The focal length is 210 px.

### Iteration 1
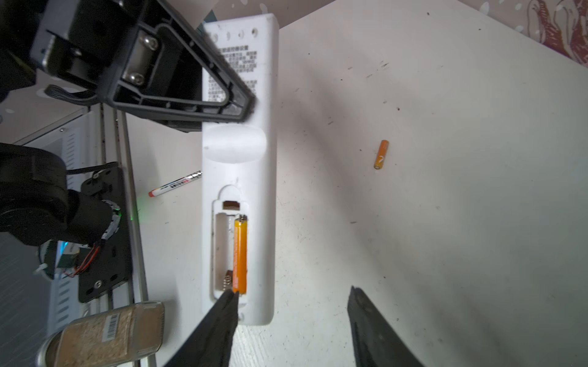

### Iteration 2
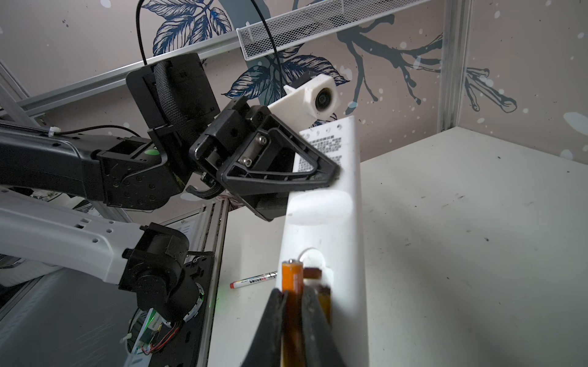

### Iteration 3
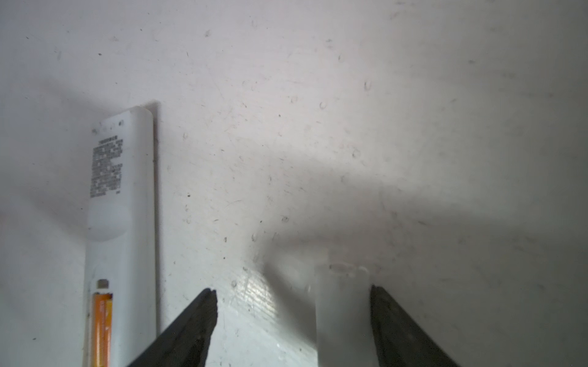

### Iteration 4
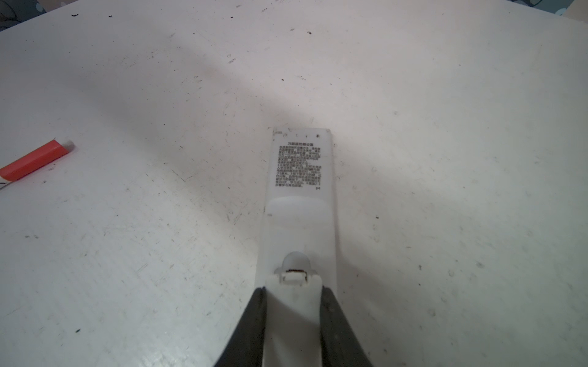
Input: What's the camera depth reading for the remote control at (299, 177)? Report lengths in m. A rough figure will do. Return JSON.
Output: {"value_m": 0.16}
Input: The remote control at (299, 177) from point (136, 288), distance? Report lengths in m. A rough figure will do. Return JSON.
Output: {"value_m": 0.13}
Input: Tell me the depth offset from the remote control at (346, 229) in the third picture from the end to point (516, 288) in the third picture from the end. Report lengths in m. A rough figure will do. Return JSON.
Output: {"value_m": 0.14}
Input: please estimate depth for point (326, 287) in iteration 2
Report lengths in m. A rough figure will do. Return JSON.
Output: {"value_m": 0.10}
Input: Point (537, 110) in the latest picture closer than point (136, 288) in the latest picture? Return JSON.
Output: {"value": false}
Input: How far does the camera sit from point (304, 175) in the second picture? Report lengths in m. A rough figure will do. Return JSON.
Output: {"value_m": 0.13}
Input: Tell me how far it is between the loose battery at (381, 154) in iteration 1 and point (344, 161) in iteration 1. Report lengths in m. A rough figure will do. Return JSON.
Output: {"value_m": 0.05}
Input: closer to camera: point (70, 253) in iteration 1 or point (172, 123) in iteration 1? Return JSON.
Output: {"value": "point (172, 123) in iteration 1"}
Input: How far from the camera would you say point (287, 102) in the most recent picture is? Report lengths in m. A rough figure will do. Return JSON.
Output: {"value_m": 0.21}
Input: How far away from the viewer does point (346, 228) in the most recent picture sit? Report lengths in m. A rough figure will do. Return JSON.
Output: {"value_m": 0.15}
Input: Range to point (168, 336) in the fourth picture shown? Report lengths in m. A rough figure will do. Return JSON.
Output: {"value_m": 0.12}
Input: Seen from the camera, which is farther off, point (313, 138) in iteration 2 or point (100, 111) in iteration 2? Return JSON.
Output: {"value": "point (100, 111) in iteration 2"}
